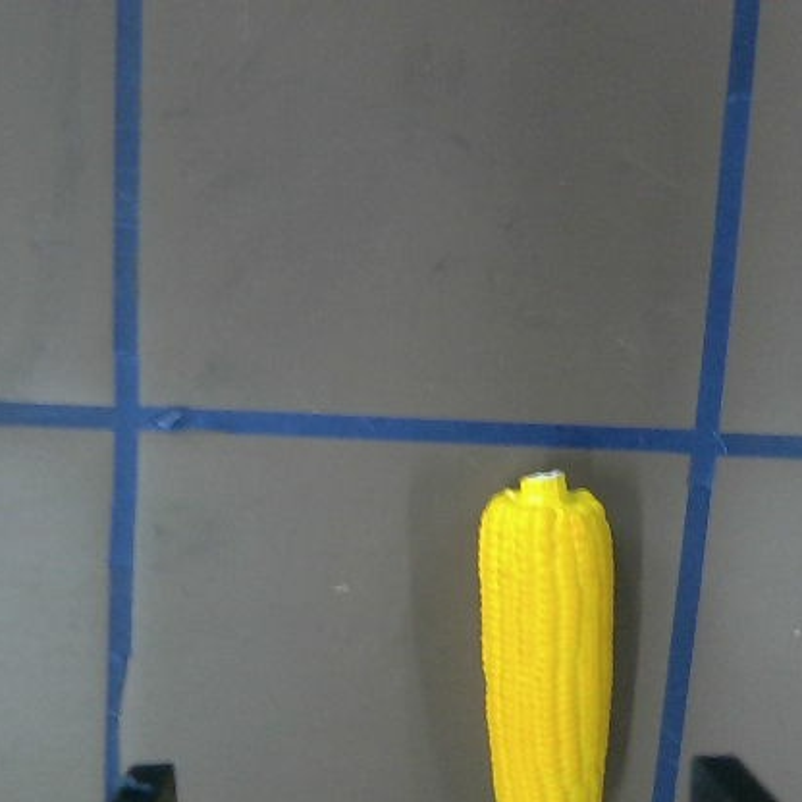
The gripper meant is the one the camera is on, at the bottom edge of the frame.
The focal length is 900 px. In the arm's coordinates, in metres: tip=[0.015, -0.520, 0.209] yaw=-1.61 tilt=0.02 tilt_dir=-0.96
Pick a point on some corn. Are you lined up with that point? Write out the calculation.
Corn: at (544, 534)
Where the gripper would land: (386, 560)
Gap right in the picture ~ 0.056 m
Gap up in the picture ~ 0.016 m
Picture right, in the arm's axes = (cos(yaw), sin(yaw)) = (cos(-1.61), sin(-1.61)) = (-0.039, -0.999)
Picture up, in the arm's axes = (-sin(yaw), cos(yaw)) = (0.999, -0.039)
Move = gap right * picture right + gap up * picture up = 0.056 * (-0.039, -0.999) + 0.016 * (0.999, -0.039) = (0.014, -0.057) m
Goal = tip + move = (0.015, -0.520) + (0.014, -0.057) = (0.029, -0.577) m
Length of the move = sqrt(0.014**2 + (-0.057)**2) = 0.059 m
Lined up (within 0.02 m)? 0.059 >= 0.02, so no
